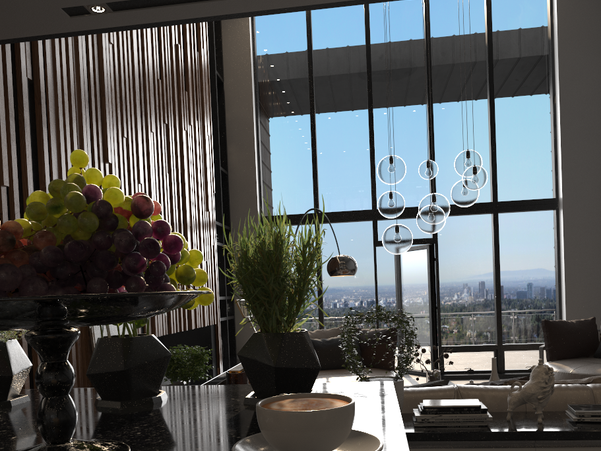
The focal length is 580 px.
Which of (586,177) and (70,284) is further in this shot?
(586,177)

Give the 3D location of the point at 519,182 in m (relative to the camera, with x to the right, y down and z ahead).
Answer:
(3.15, -0.60, 8.54)

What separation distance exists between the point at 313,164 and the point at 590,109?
153 inches

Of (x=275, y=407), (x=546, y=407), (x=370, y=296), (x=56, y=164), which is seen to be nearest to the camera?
(x=275, y=407)

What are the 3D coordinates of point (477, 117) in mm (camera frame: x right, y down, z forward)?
(2554, -1526, 8709)

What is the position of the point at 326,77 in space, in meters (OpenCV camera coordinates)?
(0.38, -2.17, 9.05)

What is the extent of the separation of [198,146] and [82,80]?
271cm

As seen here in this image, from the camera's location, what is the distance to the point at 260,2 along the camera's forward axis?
277 centimetres

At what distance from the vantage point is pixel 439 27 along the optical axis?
8927 millimetres

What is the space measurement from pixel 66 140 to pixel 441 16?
6739mm

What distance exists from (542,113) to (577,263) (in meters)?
2.20

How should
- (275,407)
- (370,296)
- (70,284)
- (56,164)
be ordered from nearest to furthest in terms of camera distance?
(275,407) < (70,284) < (56,164) < (370,296)

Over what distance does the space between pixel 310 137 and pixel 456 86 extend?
2.23 meters

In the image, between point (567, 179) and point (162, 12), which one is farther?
point (567, 179)

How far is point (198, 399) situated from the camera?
3.23 ft

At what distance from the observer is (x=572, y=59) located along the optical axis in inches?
330

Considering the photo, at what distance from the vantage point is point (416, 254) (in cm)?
886

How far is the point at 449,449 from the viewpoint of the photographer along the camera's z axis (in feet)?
7.94

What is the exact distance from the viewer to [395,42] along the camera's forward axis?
29.5 feet

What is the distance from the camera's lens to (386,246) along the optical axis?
179 inches

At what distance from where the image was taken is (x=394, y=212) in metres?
5.11

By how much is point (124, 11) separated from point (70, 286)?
248 cm
